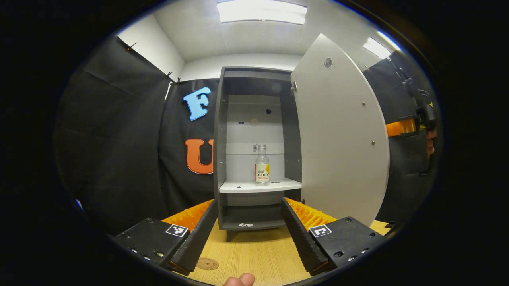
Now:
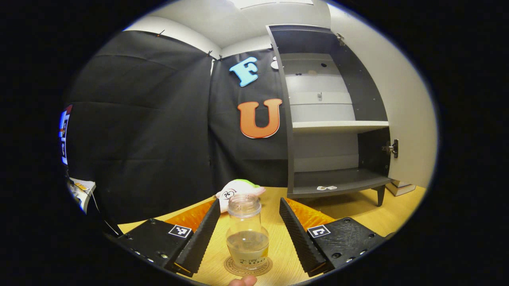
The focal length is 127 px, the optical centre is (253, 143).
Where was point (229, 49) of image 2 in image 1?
[191, 68]
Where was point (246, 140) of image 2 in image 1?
[191, 174]
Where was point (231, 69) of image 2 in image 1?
[184, 98]
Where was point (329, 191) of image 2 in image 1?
[248, 227]
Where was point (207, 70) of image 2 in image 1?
[162, 95]
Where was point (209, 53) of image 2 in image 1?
[168, 75]
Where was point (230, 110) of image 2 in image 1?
[178, 144]
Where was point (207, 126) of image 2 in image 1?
[157, 157]
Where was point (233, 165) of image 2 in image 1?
[182, 194]
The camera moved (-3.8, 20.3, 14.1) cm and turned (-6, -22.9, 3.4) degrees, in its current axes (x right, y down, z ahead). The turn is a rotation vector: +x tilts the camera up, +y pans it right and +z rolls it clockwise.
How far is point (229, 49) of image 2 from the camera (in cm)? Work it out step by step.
Same point in image 1: (191, 68)
Lens distortion: too large to triangulate
Depth ≈ 117.8 cm
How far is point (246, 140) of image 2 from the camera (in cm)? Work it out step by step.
Same point in image 1: (191, 174)
Lens distortion: too large to triangulate
Depth ≈ 83.8 cm
